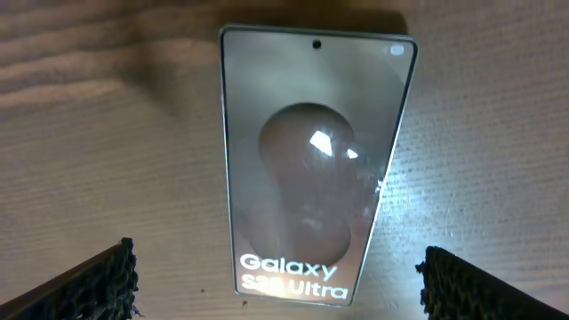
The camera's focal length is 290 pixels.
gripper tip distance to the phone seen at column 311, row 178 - 5.6 centimeters
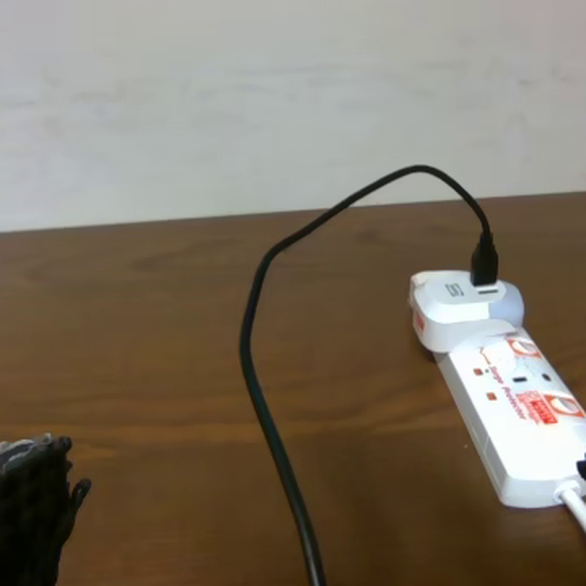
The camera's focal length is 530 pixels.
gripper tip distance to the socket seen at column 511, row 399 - 24.1 centimeters
